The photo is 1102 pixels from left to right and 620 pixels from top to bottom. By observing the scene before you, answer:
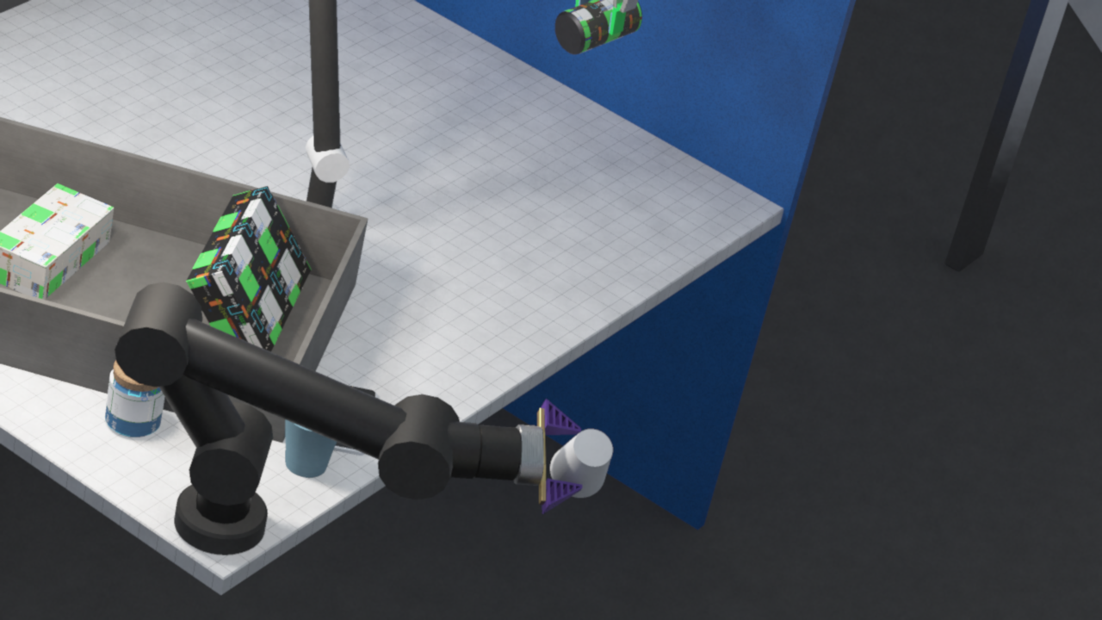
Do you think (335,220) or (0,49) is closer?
(335,220)

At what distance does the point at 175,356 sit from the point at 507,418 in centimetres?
167.3

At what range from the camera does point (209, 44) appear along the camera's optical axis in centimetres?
485.3

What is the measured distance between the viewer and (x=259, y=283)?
4186 mm

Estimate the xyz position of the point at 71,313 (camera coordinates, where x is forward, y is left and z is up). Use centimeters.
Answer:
(401.9, 64.1, -0.4)

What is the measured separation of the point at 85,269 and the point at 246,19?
0.79 metres

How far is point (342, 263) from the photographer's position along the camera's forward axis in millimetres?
4226

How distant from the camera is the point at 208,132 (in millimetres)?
4647

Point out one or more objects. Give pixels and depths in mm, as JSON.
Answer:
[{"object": "can", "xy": [592, 26], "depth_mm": 4379}, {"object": "box", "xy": [52, 241], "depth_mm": 4229}]

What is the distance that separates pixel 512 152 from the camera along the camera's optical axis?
4.76 metres

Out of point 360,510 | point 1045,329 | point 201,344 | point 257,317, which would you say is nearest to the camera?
point 201,344

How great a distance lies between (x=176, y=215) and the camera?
14.372ft

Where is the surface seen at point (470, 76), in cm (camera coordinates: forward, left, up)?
(492.8, 13.2, 38.4)

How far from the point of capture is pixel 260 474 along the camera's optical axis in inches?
149.69

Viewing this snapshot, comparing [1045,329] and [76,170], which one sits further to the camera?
[1045,329]

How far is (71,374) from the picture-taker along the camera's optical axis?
13.373 ft

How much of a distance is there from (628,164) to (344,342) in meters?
0.73

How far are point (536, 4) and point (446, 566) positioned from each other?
937 millimetres
